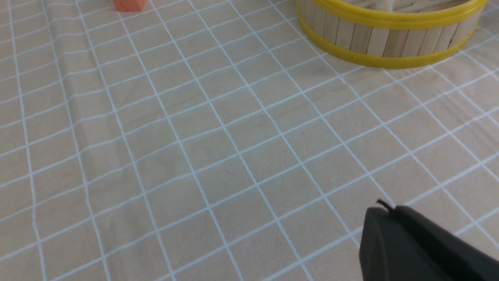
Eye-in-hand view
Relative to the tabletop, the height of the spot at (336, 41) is 1.9 centimeters.
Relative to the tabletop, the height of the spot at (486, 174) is 0.0 centimeters.
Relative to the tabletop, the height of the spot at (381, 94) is 0.0 centimeters.
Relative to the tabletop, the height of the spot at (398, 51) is 2.4 centimeters.
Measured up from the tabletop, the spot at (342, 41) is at 2.2 centimeters.
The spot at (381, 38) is 4.0 centimeters above the tabletop.
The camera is 28.9 centimeters above the tabletop.
